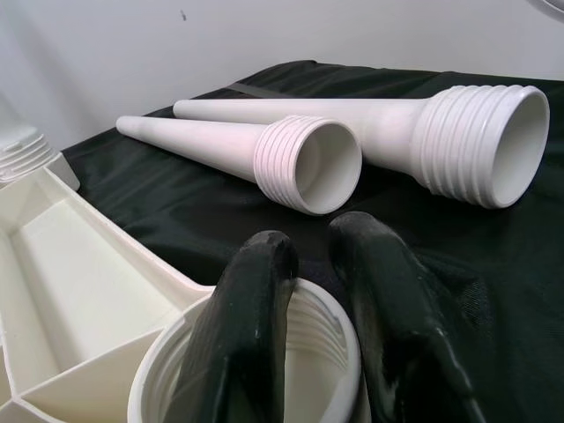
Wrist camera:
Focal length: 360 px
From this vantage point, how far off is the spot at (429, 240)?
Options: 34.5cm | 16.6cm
16.6cm
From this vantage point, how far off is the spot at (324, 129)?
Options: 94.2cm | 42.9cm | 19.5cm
19.5cm
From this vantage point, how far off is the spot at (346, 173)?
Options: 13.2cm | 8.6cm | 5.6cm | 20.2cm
20.2cm
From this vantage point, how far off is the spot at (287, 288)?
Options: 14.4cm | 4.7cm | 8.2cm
8.2cm
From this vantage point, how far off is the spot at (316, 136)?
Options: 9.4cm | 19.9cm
19.9cm
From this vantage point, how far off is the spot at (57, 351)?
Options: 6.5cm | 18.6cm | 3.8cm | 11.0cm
18.6cm
